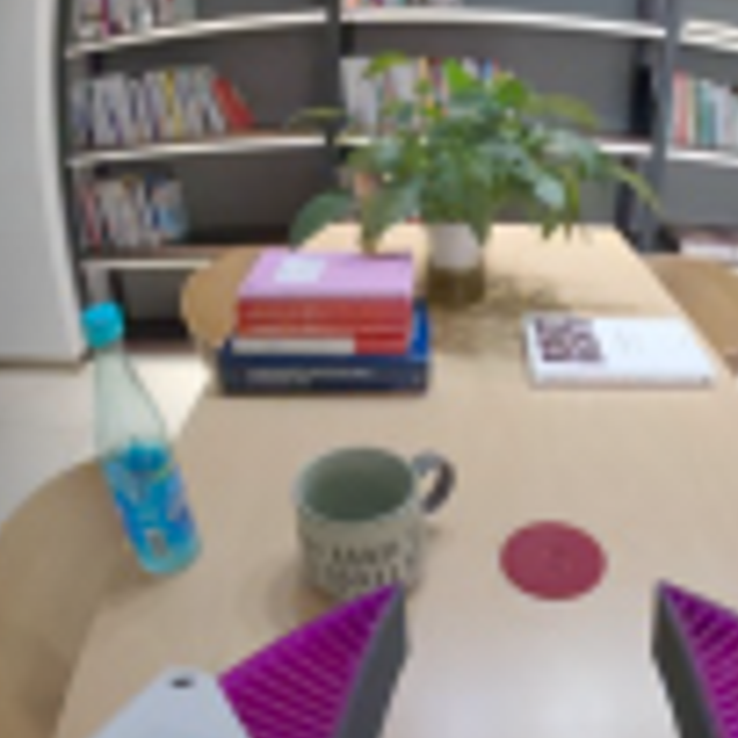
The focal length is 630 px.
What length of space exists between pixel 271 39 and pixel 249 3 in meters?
0.169

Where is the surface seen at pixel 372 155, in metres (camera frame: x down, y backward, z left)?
(-0.311, -0.898, 0.004)

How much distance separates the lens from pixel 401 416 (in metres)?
0.705

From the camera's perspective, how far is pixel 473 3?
193.5 cm

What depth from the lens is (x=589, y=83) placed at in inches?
79.38

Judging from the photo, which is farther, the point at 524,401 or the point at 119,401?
the point at 524,401

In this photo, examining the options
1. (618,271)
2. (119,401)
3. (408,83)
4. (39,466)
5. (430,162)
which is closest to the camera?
(119,401)

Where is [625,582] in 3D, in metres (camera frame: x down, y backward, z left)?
(0.177, -0.464, -0.200)

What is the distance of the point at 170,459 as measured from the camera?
1.585 feet

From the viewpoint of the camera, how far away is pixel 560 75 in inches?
79.47

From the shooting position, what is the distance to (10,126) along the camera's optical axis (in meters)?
1.946

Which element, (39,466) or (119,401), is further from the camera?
(39,466)

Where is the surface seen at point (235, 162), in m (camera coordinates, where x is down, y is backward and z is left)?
(-0.767, -2.302, 0.541)

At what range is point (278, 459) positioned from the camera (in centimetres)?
64.4

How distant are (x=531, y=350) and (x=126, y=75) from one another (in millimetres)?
1975

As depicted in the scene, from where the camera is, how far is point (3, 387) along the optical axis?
2.312 meters

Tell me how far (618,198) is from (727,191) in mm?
472

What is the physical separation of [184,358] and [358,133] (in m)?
1.073

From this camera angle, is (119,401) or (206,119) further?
(206,119)

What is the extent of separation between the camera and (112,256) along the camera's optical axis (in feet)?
7.508

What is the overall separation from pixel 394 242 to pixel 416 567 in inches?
33.82

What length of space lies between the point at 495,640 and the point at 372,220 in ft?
1.808

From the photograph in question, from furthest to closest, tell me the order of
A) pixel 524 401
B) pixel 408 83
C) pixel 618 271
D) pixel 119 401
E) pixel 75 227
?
pixel 75 227 → pixel 408 83 → pixel 618 271 → pixel 524 401 → pixel 119 401
